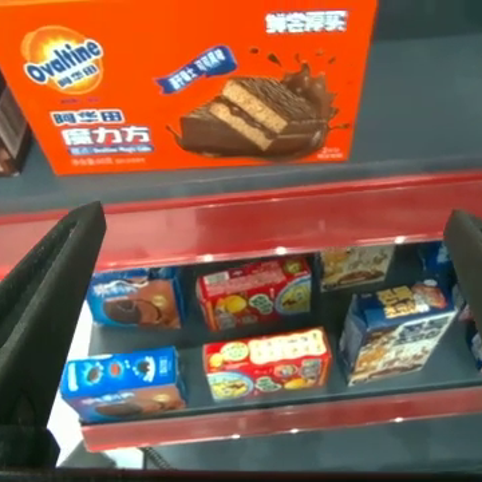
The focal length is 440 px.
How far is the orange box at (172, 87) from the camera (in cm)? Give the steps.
Physical span ≈ 16.4 cm
Edges: (11, 87), (360, 87)
Span in the image = 360 − 11 = 349 px
Distance from the camera = focal length × physical span / span in the image = 440 × 16.4 / 349 = 20.7 cm
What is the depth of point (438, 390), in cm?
52.3
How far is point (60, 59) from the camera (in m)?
0.191
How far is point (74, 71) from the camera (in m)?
0.196
